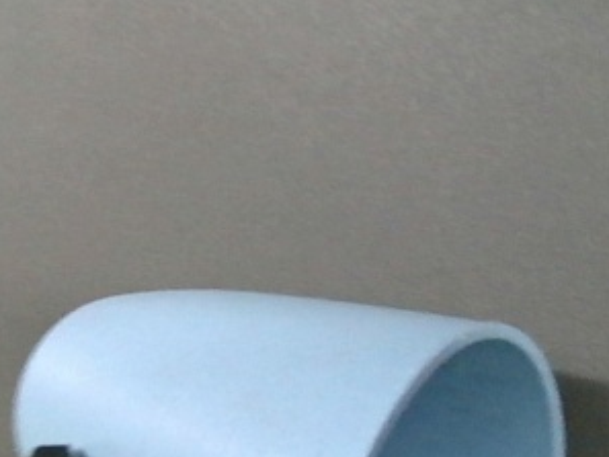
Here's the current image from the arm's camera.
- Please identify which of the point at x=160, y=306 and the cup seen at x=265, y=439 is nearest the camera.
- the cup seen at x=265, y=439
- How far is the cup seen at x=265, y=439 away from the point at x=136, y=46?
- 14.7 centimeters
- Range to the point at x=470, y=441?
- 16.6 centimeters
